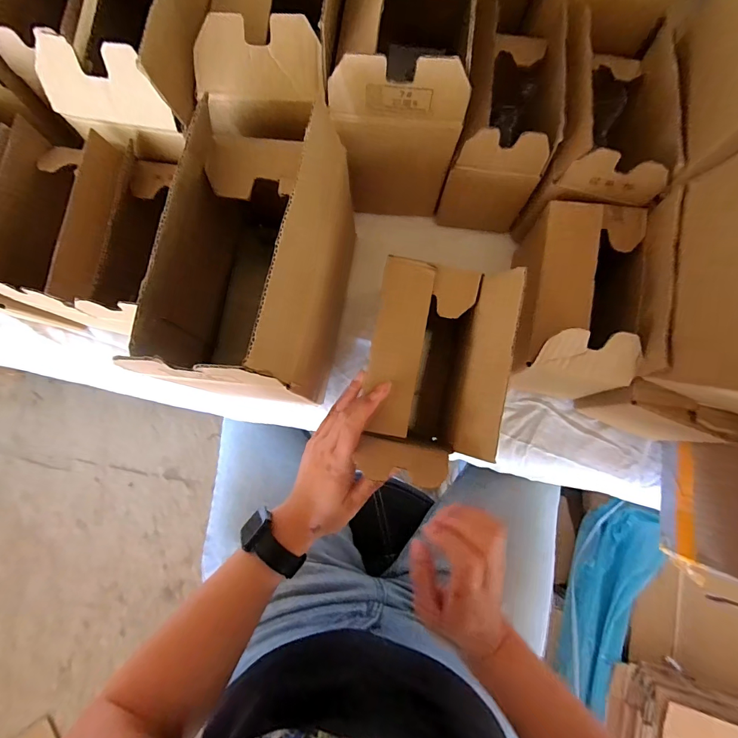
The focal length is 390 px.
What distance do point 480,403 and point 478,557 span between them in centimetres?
12.2

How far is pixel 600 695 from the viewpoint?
25.07 inches

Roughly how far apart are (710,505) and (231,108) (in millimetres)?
603

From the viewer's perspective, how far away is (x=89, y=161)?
0.361 meters

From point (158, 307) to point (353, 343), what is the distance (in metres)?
0.241

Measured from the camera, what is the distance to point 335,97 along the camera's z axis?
1.109 feet

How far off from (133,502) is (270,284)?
3.516 feet

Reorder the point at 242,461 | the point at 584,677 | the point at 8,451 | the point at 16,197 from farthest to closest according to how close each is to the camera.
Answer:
the point at 8,451 > the point at 584,677 > the point at 242,461 > the point at 16,197

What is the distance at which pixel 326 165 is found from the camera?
1.046 feet

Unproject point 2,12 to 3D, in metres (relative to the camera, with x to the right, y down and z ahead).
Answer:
(-0.399, -0.388, 0.394)

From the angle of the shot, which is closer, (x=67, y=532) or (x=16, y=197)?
(x=16, y=197)

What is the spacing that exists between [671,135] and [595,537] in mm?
654

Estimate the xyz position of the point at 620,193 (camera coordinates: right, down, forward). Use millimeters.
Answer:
(241, -170, 383)

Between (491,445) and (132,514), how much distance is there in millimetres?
1089

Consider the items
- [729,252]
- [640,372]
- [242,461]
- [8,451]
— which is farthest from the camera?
[8,451]

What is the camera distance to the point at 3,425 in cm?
114.1

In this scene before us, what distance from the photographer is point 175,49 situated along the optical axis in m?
0.339

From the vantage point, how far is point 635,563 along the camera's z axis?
26.36 inches

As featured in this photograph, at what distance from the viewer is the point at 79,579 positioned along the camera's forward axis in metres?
1.038

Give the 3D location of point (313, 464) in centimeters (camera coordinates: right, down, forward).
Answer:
(-5.5, 9.2, 38.3)

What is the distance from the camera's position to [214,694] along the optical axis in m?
0.334

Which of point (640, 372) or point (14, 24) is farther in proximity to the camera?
point (14, 24)

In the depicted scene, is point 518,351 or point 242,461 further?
point 242,461
